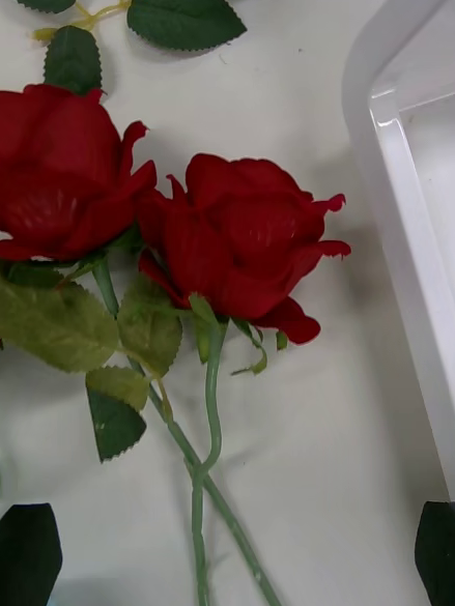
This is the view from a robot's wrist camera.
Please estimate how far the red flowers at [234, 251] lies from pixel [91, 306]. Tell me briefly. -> A string stretched from the red flowers at [234, 251] to pixel [91, 306] would measure 7.6 cm.
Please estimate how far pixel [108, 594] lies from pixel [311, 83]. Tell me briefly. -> A string stretched from pixel [108, 594] to pixel [311, 83] would measure 29.3 cm.
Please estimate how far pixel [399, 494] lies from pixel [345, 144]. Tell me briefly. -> A string stretched from pixel [399, 494] to pixel [345, 144] would measure 18.7 cm.
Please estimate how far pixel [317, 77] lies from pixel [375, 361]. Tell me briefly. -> A string stretched from pixel [317, 77] to pixel [375, 361] would measure 14.8 cm.
